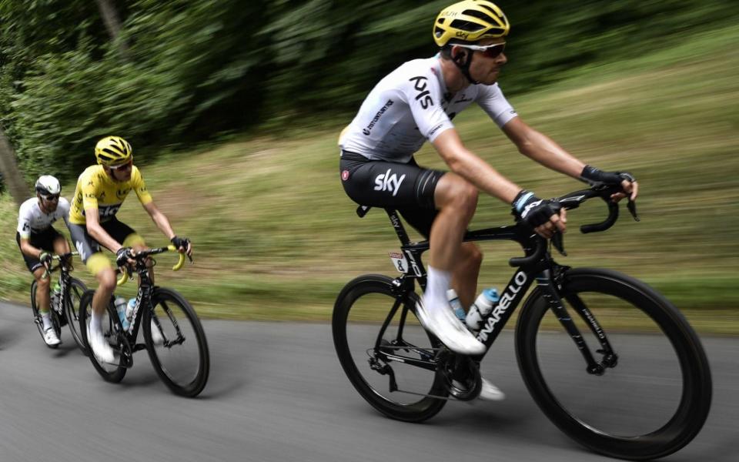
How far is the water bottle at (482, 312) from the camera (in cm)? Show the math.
Endpoints: (495, 288), (468, 328)
Real span ~ 23.4 cm
Span in the image = sqrt((495 - 468)**2 + (328 - 288)**2) = 48 px
Focal length ~ 670 px
Distance from the camera = focal length * real span / span in the image = 670 * 23.4 / 48 = 326.6 cm
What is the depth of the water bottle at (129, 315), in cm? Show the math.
Endpoints: (132, 298), (125, 329)
Real span ~ 26.0 cm
Span in the image = sqrt((132 - 125)**2 + (329 - 298)**2) = 32 px
Distance from the camera = focal length * real span / span in the image = 670 * 26.0 / 32 = 544.4 cm
